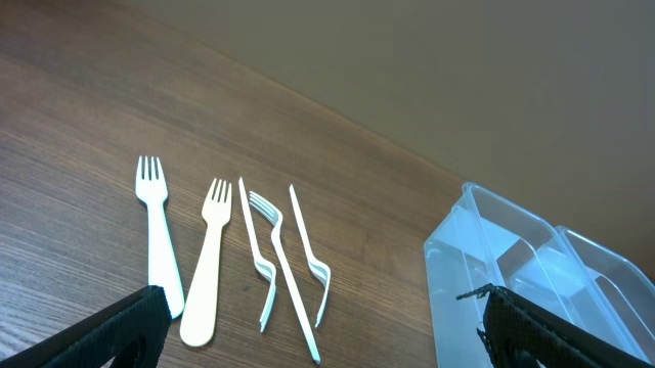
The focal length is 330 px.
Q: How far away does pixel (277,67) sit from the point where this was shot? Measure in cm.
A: 57.7 cm or so.
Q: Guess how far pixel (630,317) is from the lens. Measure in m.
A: It's 0.396 m away.
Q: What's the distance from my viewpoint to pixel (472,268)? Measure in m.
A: 0.310 m, roughly.
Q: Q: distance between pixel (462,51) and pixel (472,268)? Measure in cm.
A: Around 36.2 cm.
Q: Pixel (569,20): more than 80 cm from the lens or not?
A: No.
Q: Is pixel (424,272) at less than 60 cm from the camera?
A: Yes.
